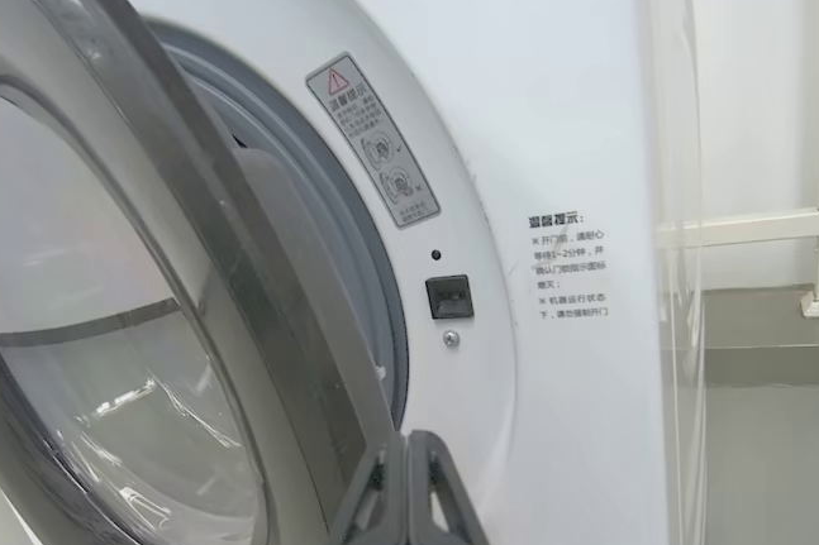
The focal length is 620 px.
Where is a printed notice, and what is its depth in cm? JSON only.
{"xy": [339, 86], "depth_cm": 30.5}
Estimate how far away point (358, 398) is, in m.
0.197
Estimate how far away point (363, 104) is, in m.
0.303
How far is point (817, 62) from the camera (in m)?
0.914
